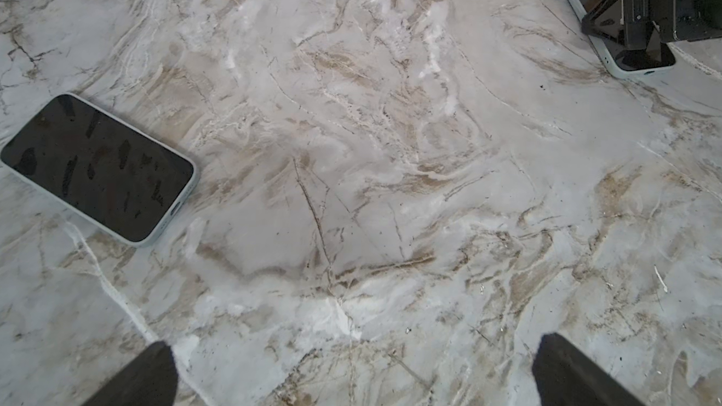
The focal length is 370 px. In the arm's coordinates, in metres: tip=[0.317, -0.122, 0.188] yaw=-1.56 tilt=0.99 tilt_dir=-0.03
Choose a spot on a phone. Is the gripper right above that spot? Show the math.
Phone: at (92, 160)
Where the gripper would land: (334, 375)
Gap right in the image ≈ -0.196 m
Gap up in the image ≈ 0.143 m
Image right, in the arm's axes = (cos(yaw), sin(yaw)) = (cos(-1.56), sin(-1.56)) = (0.011, -1.000)
Image up, in the arm's axes = (-sin(yaw), cos(yaw)) = (1.000, 0.011)
Move = gap right * image right + gap up * image up = -0.196 * (0.011, -1.000) + 0.143 * (1.000, 0.011) = (0.141, 0.198) m
Target = tip + move = (0.317, -0.122) + (0.141, 0.198) = (0.458, 0.076) m
Length of the move = sqrt(0.141^2 + 0.198^2) = 0.243 m
Lined up (within 0.02 m)? 0.243 >= 0.02, so no
